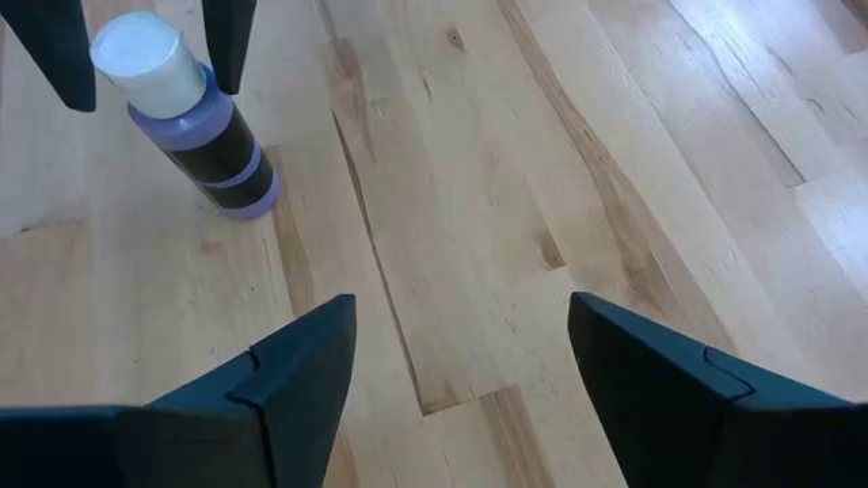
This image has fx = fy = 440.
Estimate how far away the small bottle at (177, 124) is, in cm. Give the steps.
Physical size ≈ 2.9 cm
Opposite edges: (155, 143), (219, 90)
Apparent size = sqrt((219 - 155)^2 + (143 - 90)^2) = 83 px
Distance from the camera = focal length * physical size / apparent size = 440 * 2.9 / 83 = 15.4 cm
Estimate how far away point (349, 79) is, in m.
0.257
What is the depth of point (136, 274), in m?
0.211
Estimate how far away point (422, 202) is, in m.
0.228
